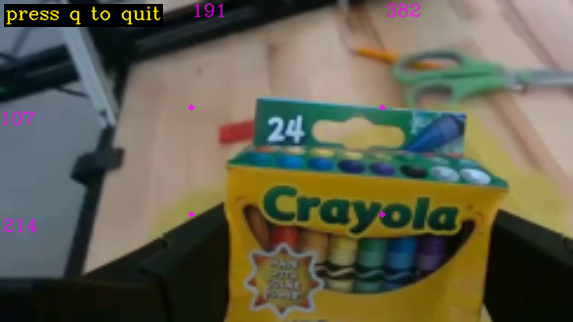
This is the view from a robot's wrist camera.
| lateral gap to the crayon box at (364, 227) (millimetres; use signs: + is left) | -1 |
